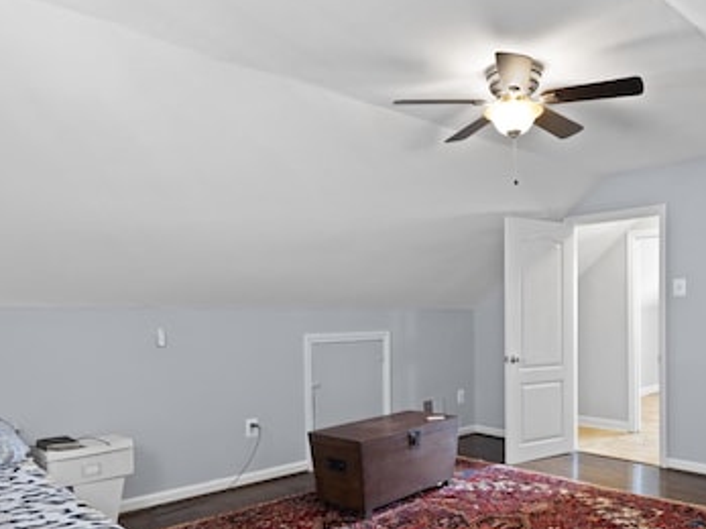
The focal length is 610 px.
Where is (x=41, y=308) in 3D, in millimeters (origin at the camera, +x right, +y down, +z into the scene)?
(-1852, 276, 3831)

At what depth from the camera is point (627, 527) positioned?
127 inches

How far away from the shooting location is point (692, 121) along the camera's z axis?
366cm

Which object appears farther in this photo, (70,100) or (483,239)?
(483,239)

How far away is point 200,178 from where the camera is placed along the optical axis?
343cm

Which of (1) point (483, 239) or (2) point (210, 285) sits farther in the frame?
(1) point (483, 239)

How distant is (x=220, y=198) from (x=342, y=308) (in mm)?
1867

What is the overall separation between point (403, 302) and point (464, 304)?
0.88 metres

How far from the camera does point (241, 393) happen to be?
4.52 m

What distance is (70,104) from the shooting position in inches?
112

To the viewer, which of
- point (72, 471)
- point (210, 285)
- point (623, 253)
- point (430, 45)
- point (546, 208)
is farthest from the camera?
point (623, 253)

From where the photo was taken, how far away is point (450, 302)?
5.88 m

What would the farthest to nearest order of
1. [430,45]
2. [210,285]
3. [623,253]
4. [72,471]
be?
[623,253]
[210,285]
[72,471]
[430,45]

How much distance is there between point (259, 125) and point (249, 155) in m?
0.21

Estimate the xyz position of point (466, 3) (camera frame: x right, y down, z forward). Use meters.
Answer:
(0.44, -0.97, 2.34)

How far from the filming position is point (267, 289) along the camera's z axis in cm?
453

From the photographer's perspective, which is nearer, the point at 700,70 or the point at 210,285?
the point at 700,70

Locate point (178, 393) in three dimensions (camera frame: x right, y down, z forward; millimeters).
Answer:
(-1181, 893, 4232)

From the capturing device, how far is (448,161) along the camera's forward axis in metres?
4.10

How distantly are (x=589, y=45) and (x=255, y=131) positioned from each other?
1.68 meters

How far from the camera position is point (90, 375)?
3935 mm

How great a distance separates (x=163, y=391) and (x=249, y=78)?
2224 millimetres

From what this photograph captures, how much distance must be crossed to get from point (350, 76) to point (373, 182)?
40.3 inches
